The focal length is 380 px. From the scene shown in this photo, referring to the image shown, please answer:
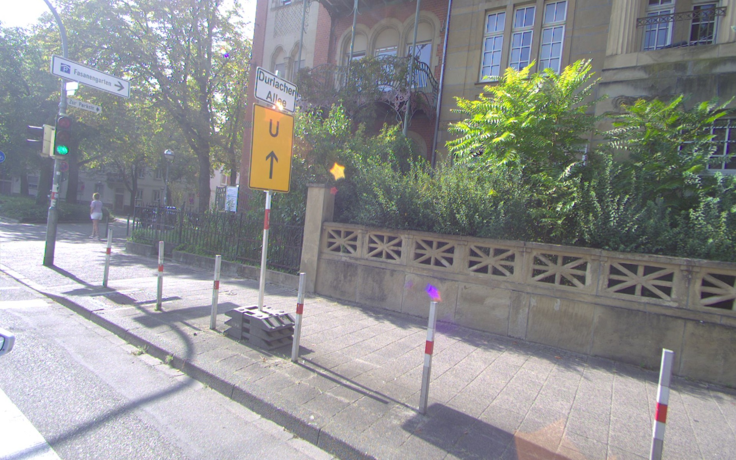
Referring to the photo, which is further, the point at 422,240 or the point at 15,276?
the point at 15,276

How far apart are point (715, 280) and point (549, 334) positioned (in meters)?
1.95

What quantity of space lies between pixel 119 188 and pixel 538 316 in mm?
61676

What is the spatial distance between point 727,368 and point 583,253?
190 centimetres

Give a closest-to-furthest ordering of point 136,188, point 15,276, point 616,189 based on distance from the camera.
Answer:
point 616,189 < point 15,276 < point 136,188

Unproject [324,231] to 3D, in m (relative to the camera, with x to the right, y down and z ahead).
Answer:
(-0.87, -0.17, 7.34)

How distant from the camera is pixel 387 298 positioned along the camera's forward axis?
657 cm

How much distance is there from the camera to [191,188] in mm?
49250

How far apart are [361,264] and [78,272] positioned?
590cm

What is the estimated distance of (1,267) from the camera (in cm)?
761

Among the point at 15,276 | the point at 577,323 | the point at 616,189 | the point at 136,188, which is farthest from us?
the point at 136,188

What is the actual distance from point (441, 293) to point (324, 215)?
2708 millimetres

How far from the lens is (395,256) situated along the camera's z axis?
21.5 ft

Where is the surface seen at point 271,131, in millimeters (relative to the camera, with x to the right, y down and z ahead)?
(-1113, -1192, 4299)

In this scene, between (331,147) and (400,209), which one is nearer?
(400,209)

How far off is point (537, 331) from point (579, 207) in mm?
1751

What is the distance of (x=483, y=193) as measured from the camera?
575cm

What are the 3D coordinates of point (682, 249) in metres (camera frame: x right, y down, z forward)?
(4.06, 0.12, 4.91)

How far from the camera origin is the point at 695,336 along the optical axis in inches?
177

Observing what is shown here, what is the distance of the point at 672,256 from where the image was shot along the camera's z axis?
16.0 feet

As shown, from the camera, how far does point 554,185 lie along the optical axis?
571 centimetres

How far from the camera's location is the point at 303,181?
7.58m

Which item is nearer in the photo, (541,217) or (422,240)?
(541,217)
